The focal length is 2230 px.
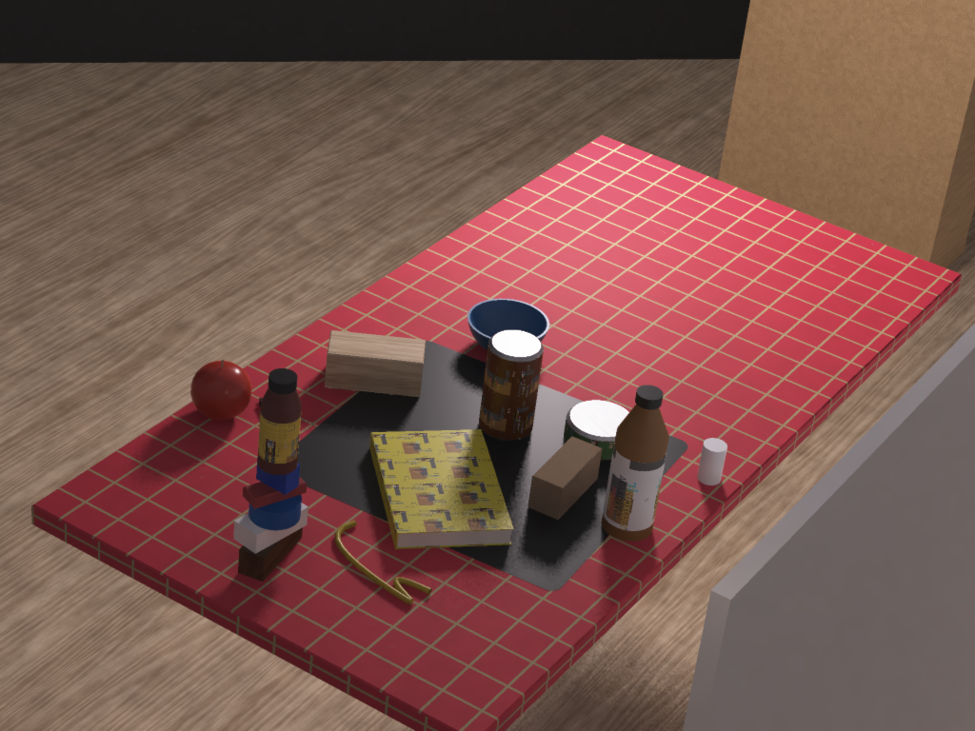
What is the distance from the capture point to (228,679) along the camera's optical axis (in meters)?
3.53

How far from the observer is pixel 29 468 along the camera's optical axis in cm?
394.0

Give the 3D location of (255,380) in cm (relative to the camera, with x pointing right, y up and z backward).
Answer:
(-28.5, -1.8, -273.8)

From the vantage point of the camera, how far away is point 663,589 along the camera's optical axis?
383.9cm

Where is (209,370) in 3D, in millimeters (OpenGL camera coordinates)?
(-328, -6, -2628)

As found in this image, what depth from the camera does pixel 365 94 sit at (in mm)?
5315

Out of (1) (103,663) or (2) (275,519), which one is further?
(1) (103,663)

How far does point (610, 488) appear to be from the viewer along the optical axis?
99.32 inches

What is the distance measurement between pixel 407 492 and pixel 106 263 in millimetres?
2156

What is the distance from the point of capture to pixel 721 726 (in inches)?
82.17

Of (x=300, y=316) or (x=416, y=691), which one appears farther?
(x=300, y=316)

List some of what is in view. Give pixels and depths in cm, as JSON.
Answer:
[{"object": "cylinder", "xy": [711, 462], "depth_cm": 263.2}, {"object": "box", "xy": [565, 478], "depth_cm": 255.3}]

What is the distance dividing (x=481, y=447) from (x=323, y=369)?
0.26 metres

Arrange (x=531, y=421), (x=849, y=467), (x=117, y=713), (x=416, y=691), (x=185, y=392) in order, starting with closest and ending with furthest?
(x=849, y=467)
(x=416, y=691)
(x=531, y=421)
(x=117, y=713)
(x=185, y=392)

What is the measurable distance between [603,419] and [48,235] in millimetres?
2228

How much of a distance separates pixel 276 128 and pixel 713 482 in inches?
105.43

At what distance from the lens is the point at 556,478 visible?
2551 millimetres

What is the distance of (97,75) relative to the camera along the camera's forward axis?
525.3cm
